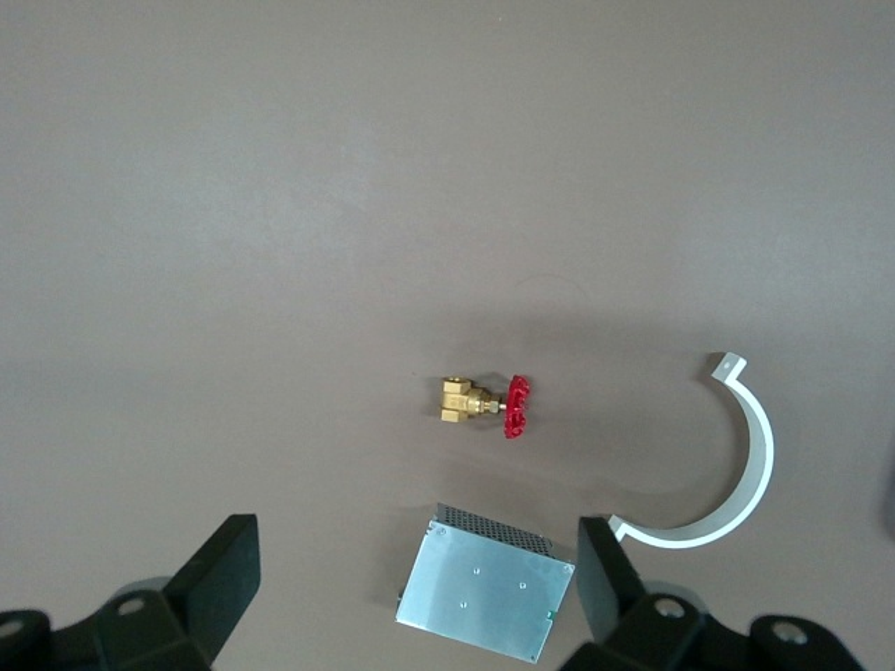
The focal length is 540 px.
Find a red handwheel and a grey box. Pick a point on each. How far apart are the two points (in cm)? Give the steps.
Red handwheel: pixel (513, 420), depth ≈ 43.5 cm
Grey box: pixel (485, 587), depth ≈ 45.8 cm
Difference in the image plane ≈ 14.8 cm
Depth difference = 45.8 − 43.5 = 2.3 cm
Distance = √(difference in the image plane² + depth difference²) = √(14.8² + 2.3²) = 15.0 cm
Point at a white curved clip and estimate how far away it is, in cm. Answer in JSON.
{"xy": [729, 516], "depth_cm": 47.3}
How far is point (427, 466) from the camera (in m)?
0.484
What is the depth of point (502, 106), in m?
0.445
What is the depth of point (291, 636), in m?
0.504
